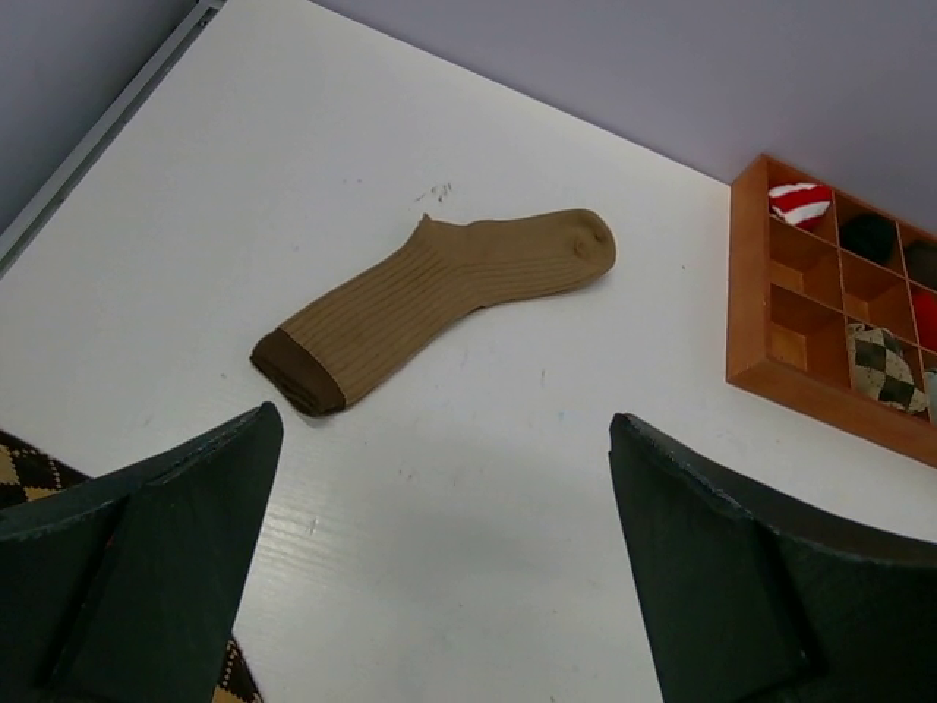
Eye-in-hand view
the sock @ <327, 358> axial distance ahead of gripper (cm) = 16.7
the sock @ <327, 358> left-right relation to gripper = left
